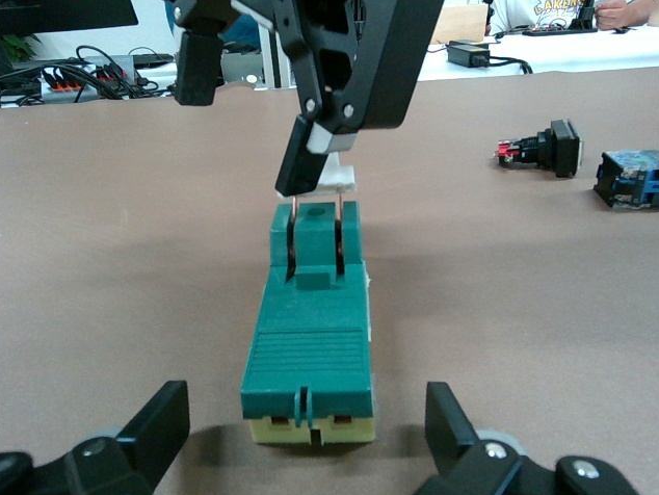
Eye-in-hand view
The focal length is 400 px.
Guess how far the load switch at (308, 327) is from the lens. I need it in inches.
5.9
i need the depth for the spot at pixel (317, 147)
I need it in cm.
17.5
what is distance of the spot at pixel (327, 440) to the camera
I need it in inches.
5.4
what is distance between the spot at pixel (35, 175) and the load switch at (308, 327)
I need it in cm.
38.8
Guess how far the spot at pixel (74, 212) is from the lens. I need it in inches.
12.5
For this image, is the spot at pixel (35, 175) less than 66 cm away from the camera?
yep
